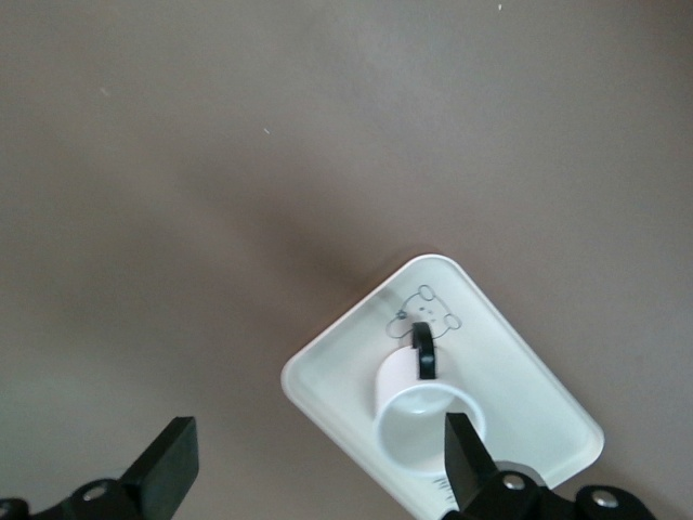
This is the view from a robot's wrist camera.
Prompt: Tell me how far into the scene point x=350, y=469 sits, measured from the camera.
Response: 0.474m.

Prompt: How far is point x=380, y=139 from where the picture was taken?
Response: 0.374m.

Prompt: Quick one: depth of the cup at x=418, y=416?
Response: 0.445m.

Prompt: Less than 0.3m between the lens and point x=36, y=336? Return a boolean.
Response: False

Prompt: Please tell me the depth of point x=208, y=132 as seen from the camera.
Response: 0.376m.

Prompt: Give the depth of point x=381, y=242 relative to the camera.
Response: 0.400m.

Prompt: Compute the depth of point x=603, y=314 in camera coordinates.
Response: 0.415m.

